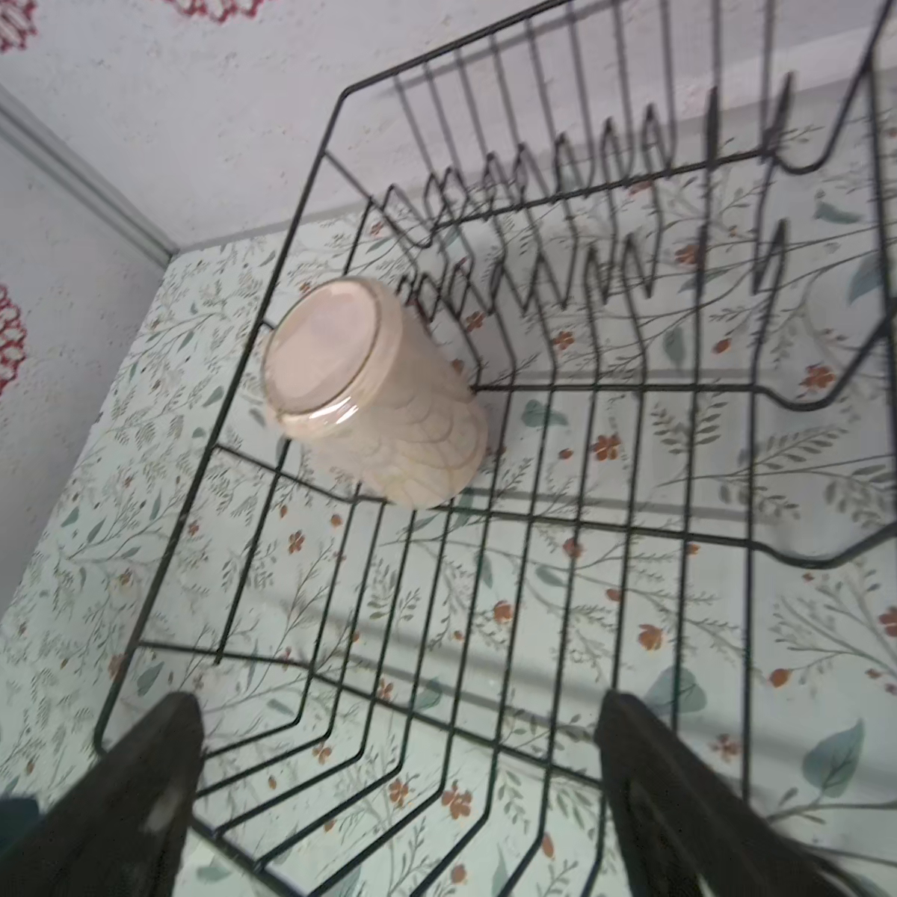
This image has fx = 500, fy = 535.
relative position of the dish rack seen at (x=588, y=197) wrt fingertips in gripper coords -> 146 millimeters to the right / 68 millimeters up / 352 millimeters forward.
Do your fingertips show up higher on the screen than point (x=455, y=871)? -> Yes.
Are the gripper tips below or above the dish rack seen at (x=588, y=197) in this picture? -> Below.
